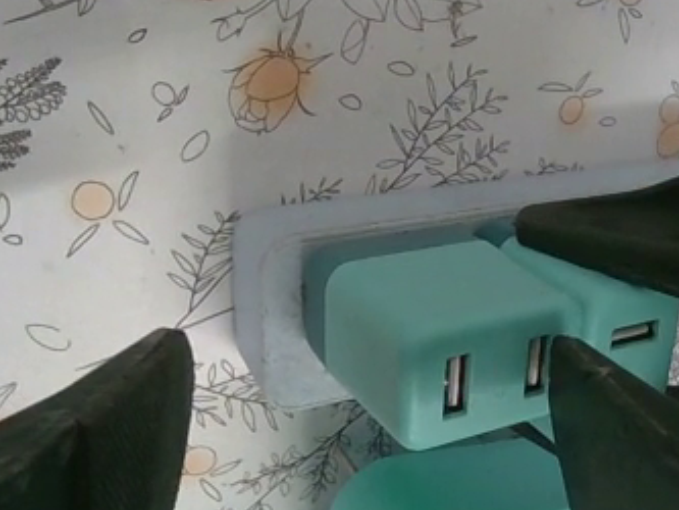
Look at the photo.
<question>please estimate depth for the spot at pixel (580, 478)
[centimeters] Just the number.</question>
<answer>12.2</answer>
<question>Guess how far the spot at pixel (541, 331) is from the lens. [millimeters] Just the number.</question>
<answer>149</answer>
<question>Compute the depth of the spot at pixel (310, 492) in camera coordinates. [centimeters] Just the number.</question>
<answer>23.4</answer>
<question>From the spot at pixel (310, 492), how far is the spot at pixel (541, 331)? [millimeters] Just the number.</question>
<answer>111</answer>
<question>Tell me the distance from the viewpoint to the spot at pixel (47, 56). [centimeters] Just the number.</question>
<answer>16.5</answer>
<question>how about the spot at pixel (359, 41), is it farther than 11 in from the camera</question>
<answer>no</answer>
